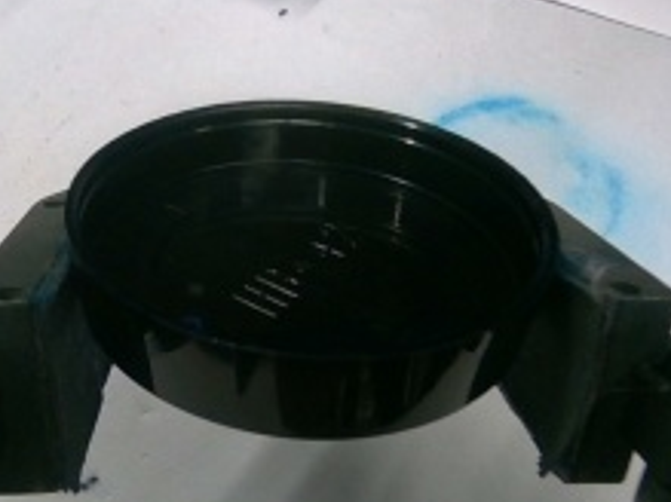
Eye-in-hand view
Query: depth of the round black cap @ (x=304, y=270)
Result: The round black cap @ (x=304, y=270) sits about 10.5 centimetres away.
Query: Give me the range from the camera to the surface at (x=589, y=436).
Result: I'd say 8.4 centimetres.
Query: which one is more distant the surface at (x=369, y=423) or the surface at (x=399, y=127)
Result: The surface at (x=399, y=127), by depth.
Query: What's the distance to the surface at (x=237, y=228) from the camera position?
Result: I'd say 10.8 centimetres.
Query: I want to know how far the surface at (x=326, y=172) is from the camera.
Result: Estimated at 11.1 centimetres.
